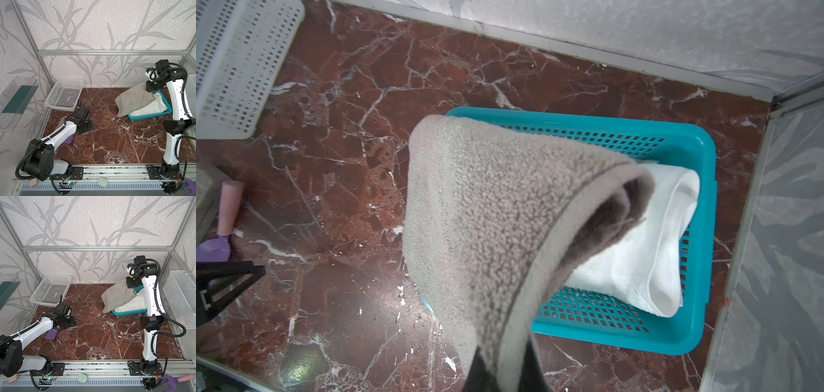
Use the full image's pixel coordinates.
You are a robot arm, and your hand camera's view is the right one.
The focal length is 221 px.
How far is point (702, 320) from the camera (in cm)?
26.4
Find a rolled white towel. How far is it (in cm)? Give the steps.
Position in the image: (637, 244)
Opposite edges: (621, 300), (666, 165)
Span in the image = √((666 - 621)² + (300 - 165)²) = 142 px
Real span ≈ 18.2 cm
Distance from the camera = focal length × real span / span in the image = 221 × 18.2 / 142 = 28.3 cm
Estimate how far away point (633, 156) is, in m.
0.34
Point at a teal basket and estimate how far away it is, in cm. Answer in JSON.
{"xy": [620, 339], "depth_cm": 27.4}
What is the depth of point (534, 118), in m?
0.29
